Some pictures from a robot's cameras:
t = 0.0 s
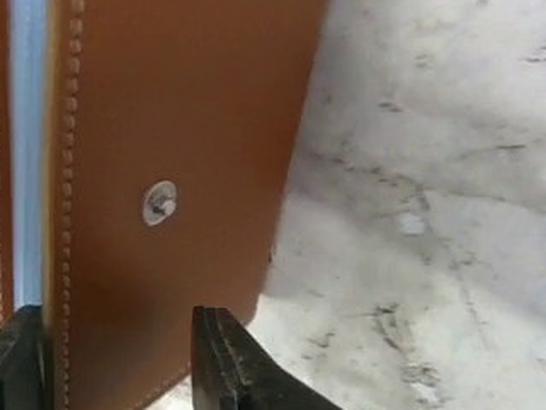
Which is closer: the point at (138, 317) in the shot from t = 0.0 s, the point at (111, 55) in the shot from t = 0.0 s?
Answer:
point at (111, 55) in the shot from t = 0.0 s
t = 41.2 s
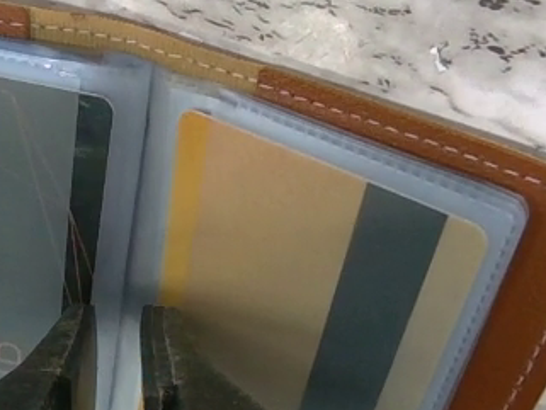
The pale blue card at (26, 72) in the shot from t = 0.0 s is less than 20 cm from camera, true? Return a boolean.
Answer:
True
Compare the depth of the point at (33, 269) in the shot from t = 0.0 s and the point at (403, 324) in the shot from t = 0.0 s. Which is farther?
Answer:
point at (403, 324) in the shot from t = 0.0 s
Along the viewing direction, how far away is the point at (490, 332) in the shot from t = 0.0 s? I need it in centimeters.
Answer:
18
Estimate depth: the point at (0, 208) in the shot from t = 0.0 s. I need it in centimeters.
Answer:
13
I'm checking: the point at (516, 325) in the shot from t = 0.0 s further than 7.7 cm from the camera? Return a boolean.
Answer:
True
